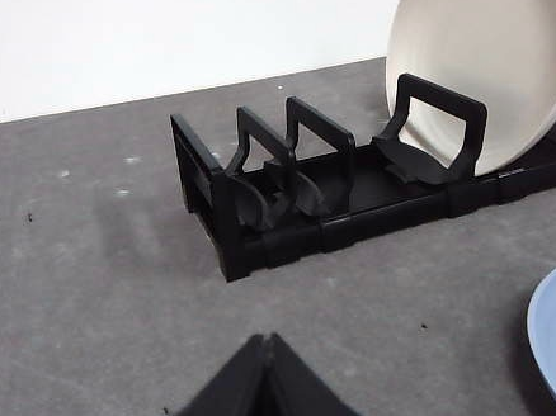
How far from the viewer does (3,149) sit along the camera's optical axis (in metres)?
0.621

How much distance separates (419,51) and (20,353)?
0.390 metres

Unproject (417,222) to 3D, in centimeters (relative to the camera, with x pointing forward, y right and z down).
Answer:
(41.7, 10.0, 1.1)

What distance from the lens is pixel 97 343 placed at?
1.078 feet

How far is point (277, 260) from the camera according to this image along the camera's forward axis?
0.383 m

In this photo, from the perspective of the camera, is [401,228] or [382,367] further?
[401,228]

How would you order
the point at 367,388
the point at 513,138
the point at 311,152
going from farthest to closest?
the point at 311,152
the point at 513,138
the point at 367,388

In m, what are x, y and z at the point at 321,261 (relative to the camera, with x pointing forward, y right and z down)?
(0.386, 0.029, 0.036)

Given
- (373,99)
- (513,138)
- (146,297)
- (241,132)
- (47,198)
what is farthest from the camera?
(373,99)

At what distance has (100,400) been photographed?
288mm

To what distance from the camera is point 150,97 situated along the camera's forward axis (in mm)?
749

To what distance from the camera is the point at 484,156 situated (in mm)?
424

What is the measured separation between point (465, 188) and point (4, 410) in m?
0.326

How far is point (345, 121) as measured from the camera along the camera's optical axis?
0.622 metres

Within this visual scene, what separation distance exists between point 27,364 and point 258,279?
0.476 ft

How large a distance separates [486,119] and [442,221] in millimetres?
76

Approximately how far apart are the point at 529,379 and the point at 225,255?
0.187 meters

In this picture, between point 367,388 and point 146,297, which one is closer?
point 367,388

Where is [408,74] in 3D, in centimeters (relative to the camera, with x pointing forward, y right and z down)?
(47.9, 10.6, -10.9)

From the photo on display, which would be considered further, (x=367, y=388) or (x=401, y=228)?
(x=401, y=228)

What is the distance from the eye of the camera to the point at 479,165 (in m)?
0.422

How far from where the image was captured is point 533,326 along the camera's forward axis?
0.907ft

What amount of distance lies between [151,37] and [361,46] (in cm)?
28.9
